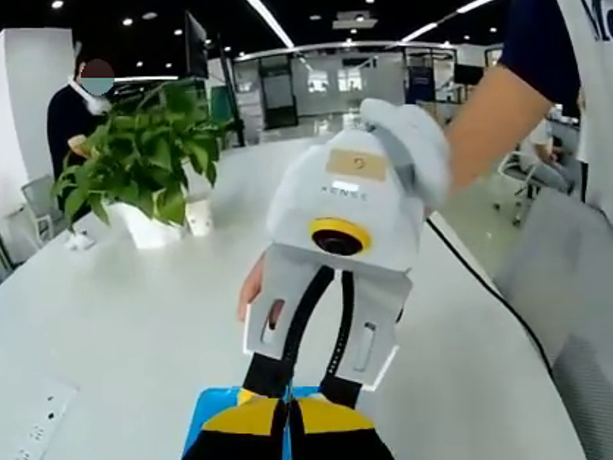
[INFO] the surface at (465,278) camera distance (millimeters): 421
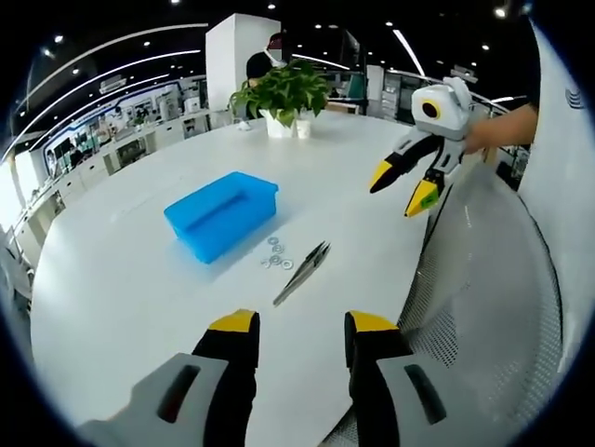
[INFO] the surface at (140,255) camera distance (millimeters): 253
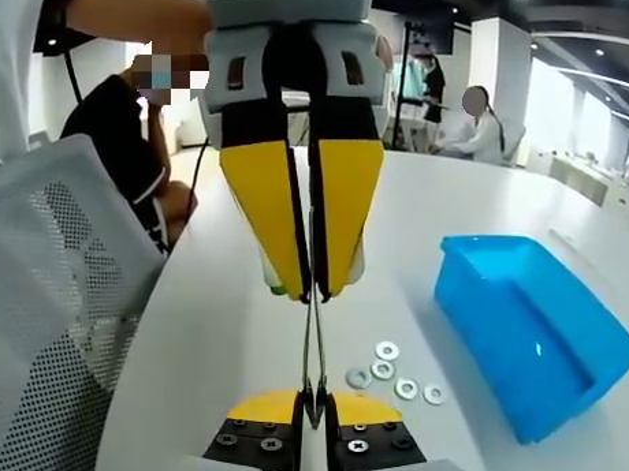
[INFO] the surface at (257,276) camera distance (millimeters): 248
